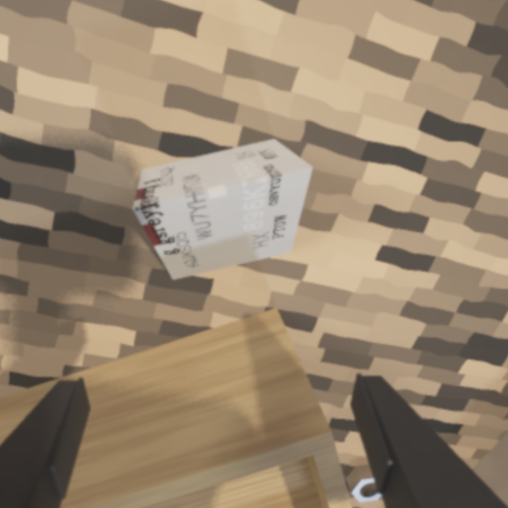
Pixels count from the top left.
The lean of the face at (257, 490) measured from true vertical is 90 deg.
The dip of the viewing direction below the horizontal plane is 65 deg.
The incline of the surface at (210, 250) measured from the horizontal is 47 deg.
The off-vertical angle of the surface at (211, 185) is 2 deg.
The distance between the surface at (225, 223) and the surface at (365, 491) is 0.207 m.
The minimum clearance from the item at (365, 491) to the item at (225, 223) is 0.150 m.
